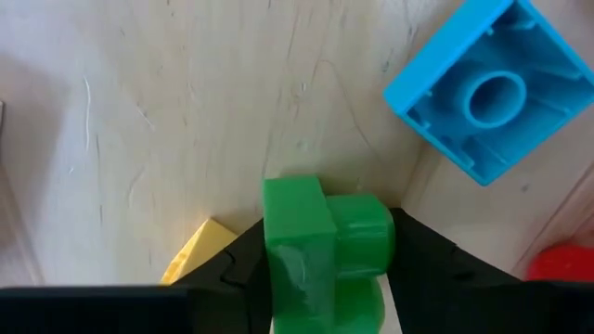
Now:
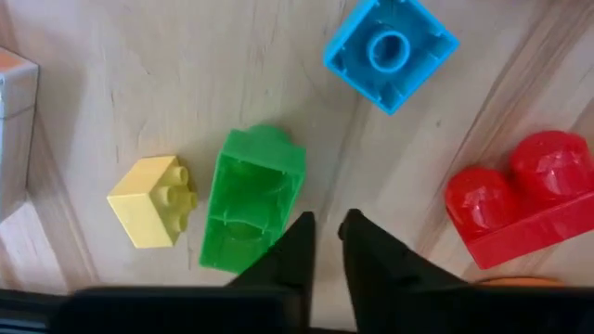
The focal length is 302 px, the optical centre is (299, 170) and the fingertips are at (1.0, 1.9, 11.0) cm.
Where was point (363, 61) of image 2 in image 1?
[445, 111]
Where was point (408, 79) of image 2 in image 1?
[511, 138]
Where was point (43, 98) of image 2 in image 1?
[6, 144]
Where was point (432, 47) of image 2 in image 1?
[557, 95]
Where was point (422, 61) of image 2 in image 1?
[538, 114]
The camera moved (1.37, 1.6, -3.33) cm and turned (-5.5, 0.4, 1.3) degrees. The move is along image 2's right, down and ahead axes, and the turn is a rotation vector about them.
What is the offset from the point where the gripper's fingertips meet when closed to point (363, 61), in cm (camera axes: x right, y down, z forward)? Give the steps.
In image 1: (445, 111)
Lens distortion: small
Corrected for the turn = (445, 111) rotated by (5.5, -0.4, -1.3) degrees = (444, 77)
Disparity in x = 444 - 363 = 81 px
Pixels from centre = 444 - 299 = 145 px
Depth = (focal length × move right - pixels from centre × move ahead) / disparity = (302 × 1.37 - 145 × (-3.33)) / 81 = (413.74 - (-482.85)) / 81 = 896.59 / 81 = 11.1 cm
Right of the camera = (x - centre x) × depth / focal length = (363 - 299) × 11.1 / 302 = 2.4 cm
Down from the camera = (y - centre y) × depth / focal length = (61 - 170) × 11.1 / 302 = -4.0 cm
From the fingertips = (right, down, depth) - fingertips = (2.4, -4.0, 11.1) - (1.0, 1.9, 11.0) = (1.4, -5.9, 0.1) cm
Would the fingertips close on that exact spot? no
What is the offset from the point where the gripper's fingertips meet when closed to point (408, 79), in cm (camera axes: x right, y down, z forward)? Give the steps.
In image 1: (511, 138)
Lens distortion: small
Corrected for the turn = (511, 138) rotated by (5.5, -0.4, -1.3) degrees = (510, 104)
Disparity in x = 510 - 408 = 102 px
Pixels from centre = 510 - 299 = 211 px
Depth = (focal length × move right - pixels from centre × move ahead) / disparity = (302 × 1.37 - 211 × (-3.33)) / 102 = (413.74 - (-702.63)) / 102 = 1116.37 / 102 = 10.9 cm
Right of the camera = (x - centre x) × depth / focal length = (408 - 299) × 10.9 / 302 = 3.9 cm
Down from the camera = (y - centre y) × depth / focal length = (79 - 170) × 10.9 / 302 = -3.3 cm
From the fingertips = (right, down, depth) - fingertips = (3.9, -3.3, 10.9) - (1.0, 1.9, 11.0) = (2.9, -5.2, -0.1) cm
Would the fingertips close on that exact spot? no
